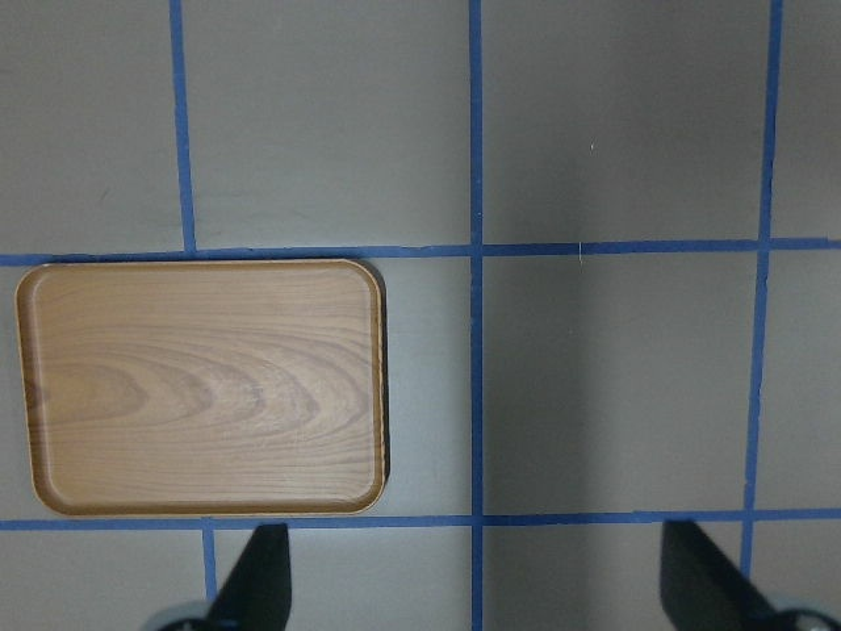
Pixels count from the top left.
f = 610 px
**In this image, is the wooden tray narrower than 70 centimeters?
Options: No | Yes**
Yes

